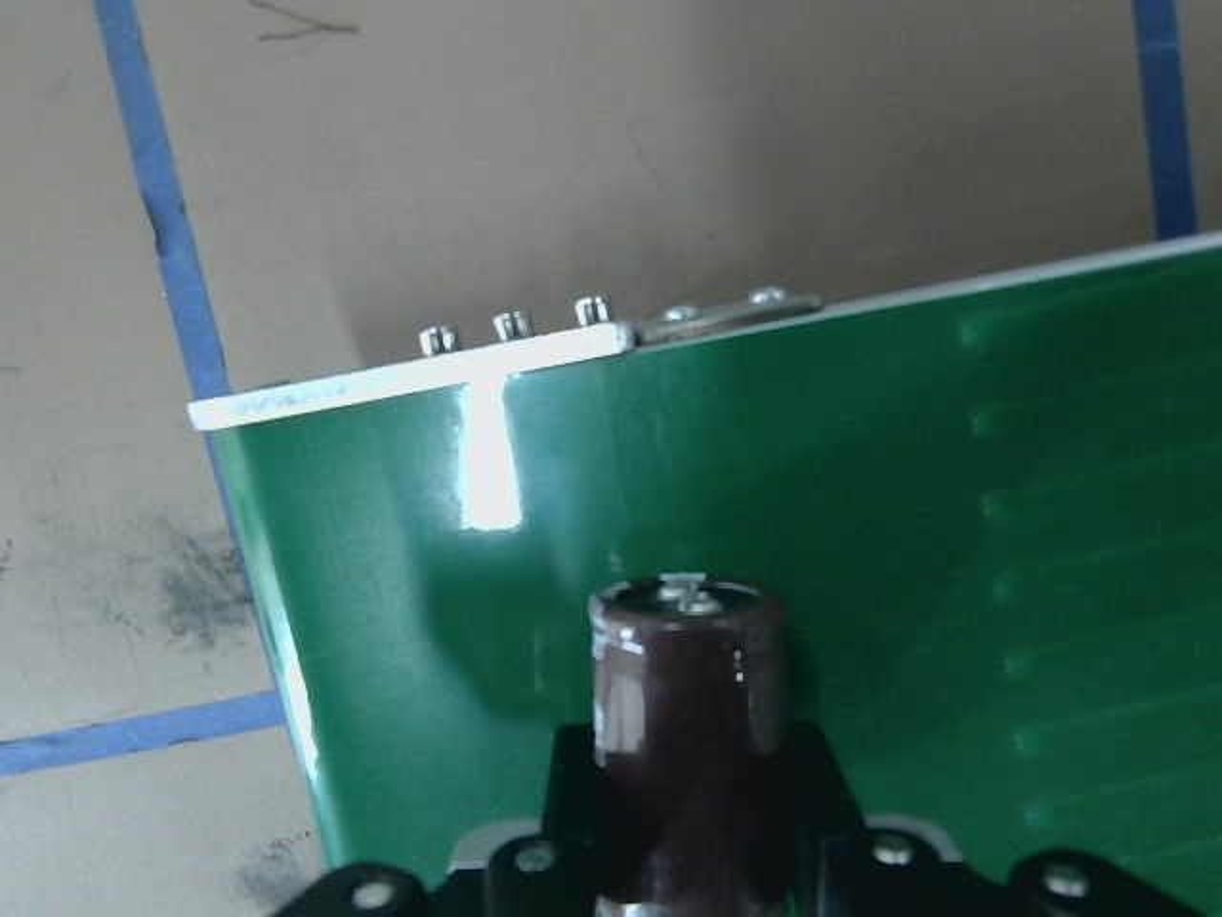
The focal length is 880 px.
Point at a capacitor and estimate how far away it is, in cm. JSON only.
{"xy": [690, 644], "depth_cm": 13.2}
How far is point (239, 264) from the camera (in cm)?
22.2
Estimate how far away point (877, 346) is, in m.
0.153
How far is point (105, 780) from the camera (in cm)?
24.6
